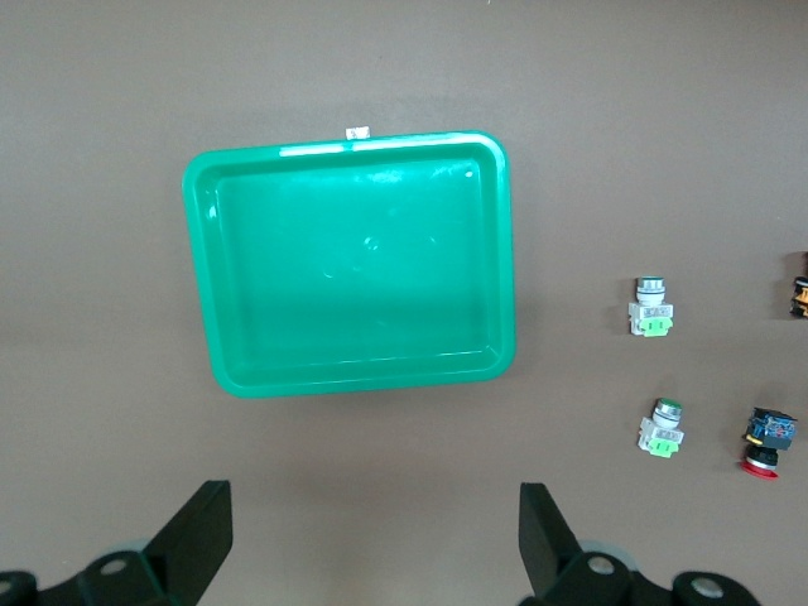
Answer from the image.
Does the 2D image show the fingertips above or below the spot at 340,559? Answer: In the 2D image, the fingertips are above the spot at 340,559.
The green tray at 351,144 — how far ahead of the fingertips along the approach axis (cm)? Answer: That'd be 33.9 centimeters.
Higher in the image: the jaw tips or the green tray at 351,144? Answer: The green tray at 351,144 is higher in the image.
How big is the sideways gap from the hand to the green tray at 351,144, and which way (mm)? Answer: Probably 46 millimeters left.
